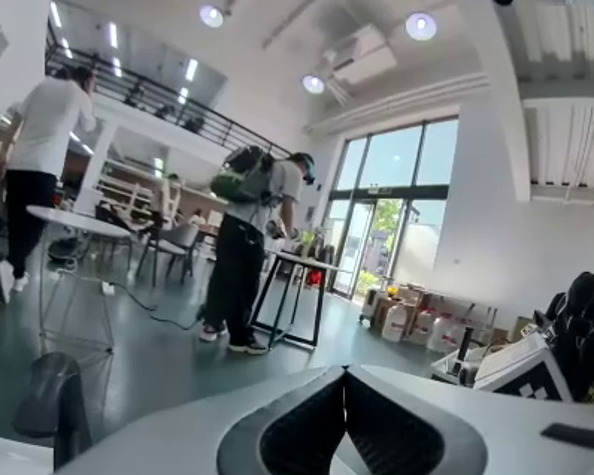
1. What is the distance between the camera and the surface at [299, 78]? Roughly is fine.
6.3 meters
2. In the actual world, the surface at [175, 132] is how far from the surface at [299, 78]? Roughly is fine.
4.0 meters
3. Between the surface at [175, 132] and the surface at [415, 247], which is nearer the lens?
the surface at [415, 247]
